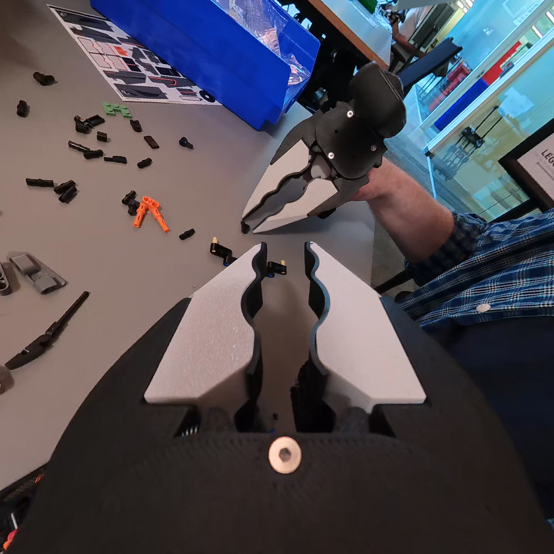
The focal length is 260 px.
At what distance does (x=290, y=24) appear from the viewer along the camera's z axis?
1.471 feet

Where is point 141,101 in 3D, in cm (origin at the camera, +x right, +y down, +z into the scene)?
(-16.1, -21.1, 31.9)

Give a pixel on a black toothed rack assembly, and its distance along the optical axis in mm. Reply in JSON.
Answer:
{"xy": [222, 251], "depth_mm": 260}

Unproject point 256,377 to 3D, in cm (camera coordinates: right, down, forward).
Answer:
(-0.5, 2.8, 7.5)

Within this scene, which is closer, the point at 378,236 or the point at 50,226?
the point at 50,226

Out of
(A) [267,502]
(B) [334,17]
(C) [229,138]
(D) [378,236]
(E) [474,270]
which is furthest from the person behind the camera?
(D) [378,236]

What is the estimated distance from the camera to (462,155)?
3.45 metres

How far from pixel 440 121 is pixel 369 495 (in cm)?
561.4

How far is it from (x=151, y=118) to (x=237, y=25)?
15.3 centimetres

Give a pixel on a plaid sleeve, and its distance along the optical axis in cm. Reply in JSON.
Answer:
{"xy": [449, 247], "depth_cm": 37.7}

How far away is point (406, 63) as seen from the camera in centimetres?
212.1

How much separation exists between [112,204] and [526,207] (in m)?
0.76

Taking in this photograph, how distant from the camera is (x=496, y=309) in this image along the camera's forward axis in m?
0.23

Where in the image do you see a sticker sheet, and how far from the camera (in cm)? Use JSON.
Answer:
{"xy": [122, 61], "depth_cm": 33.6}

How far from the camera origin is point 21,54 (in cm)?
26.8

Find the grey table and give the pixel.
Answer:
[176,299]

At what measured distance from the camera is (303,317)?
282 millimetres

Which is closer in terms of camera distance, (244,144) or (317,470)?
(317,470)

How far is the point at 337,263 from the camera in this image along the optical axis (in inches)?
4.40

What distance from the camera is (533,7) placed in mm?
3283

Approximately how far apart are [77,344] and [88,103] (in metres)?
0.26

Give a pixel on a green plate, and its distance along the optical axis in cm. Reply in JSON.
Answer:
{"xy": [117, 110], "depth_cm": 29.1}

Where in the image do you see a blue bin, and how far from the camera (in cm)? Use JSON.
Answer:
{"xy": [193, 37], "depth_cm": 34.1}
